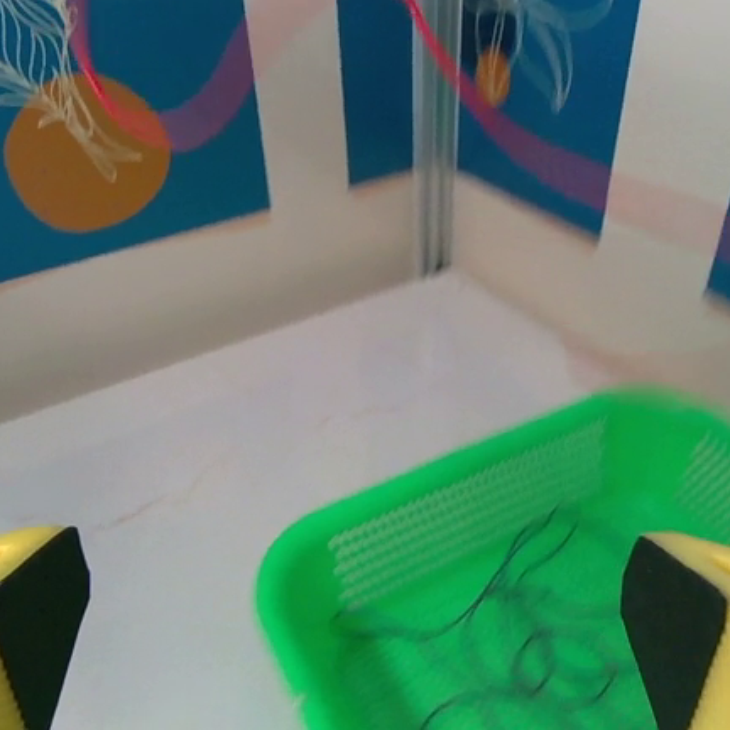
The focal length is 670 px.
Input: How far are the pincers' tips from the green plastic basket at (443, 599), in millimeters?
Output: 433 mm
